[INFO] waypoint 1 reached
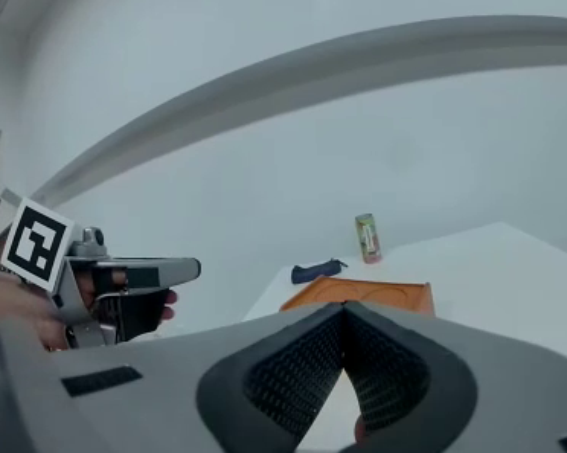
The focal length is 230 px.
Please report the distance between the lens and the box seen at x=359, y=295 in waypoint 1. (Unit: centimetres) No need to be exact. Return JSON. {"estimate_cm": 41}
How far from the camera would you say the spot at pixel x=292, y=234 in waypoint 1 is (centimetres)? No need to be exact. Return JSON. {"estimate_cm": 92}
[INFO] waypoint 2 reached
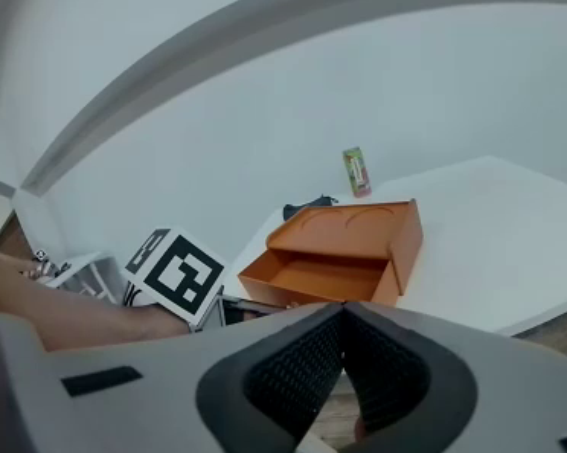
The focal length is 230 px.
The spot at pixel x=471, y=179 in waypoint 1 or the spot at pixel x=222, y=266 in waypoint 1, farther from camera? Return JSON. {"estimate": "spot at pixel x=222, y=266 in waypoint 1"}
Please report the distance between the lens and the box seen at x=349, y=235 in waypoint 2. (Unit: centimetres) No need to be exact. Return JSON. {"estimate_cm": 36}
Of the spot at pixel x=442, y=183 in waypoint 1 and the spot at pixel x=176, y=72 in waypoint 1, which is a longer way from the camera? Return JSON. {"estimate": "spot at pixel x=176, y=72 in waypoint 1"}
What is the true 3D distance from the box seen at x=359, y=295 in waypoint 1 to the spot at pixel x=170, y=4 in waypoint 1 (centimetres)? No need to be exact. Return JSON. {"estimate_cm": 131}
